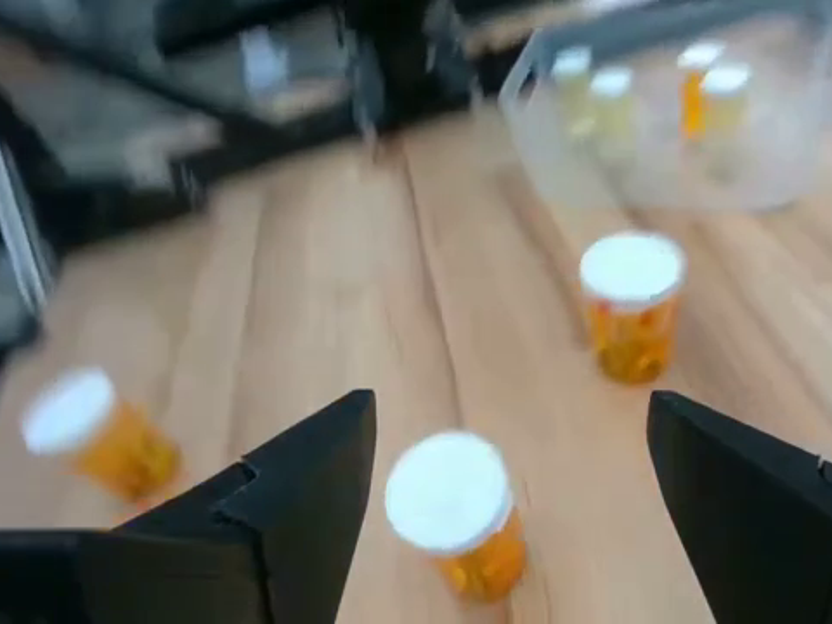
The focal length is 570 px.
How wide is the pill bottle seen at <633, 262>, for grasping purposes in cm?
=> 4.1
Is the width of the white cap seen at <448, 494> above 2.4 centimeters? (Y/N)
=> Y
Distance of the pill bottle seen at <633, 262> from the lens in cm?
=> 25.6
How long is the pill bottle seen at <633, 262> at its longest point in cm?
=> 7.5
